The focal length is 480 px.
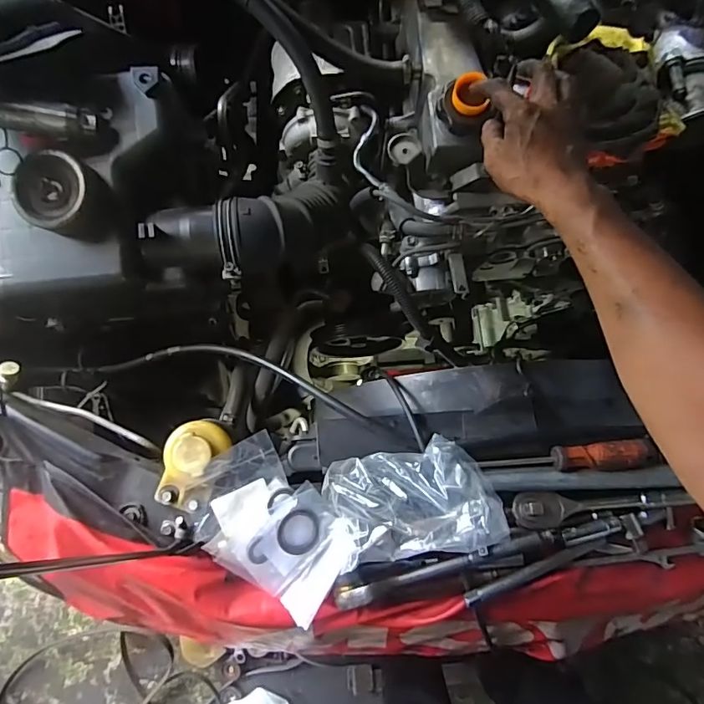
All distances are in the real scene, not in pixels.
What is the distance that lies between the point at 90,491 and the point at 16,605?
4.219 ft

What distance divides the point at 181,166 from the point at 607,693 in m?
1.685

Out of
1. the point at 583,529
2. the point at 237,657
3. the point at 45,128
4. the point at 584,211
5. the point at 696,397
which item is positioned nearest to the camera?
the point at 696,397

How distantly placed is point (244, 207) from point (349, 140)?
188 millimetres

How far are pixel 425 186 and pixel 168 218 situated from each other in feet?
0.987

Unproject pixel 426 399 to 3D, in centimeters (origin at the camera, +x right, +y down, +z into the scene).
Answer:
(8.8, 5.6, 56.6)

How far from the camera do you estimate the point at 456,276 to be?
57.1cm

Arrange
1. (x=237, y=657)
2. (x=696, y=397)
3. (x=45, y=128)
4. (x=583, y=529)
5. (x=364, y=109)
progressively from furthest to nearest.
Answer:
(x=237, y=657), (x=364, y=109), (x=583, y=529), (x=45, y=128), (x=696, y=397)

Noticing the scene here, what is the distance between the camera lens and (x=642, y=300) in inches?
13.81

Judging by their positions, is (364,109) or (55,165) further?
(364,109)

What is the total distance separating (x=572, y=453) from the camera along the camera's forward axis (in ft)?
1.706

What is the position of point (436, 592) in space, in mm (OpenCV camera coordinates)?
(94, 270, 542)

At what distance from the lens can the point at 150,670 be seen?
54.94 inches

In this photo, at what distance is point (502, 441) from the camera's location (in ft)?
1.747

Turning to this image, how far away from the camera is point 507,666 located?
0.834 m

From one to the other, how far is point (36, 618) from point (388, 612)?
137.6 centimetres

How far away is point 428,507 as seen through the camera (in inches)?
18.05

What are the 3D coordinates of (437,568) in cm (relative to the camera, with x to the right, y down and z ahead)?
(9.5, 23.8, 53.1)

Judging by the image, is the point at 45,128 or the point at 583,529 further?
the point at 583,529

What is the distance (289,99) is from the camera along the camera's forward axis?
646 mm

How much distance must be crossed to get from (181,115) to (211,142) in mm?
74

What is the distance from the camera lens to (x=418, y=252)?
0.607 meters

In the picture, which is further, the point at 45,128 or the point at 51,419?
the point at 51,419
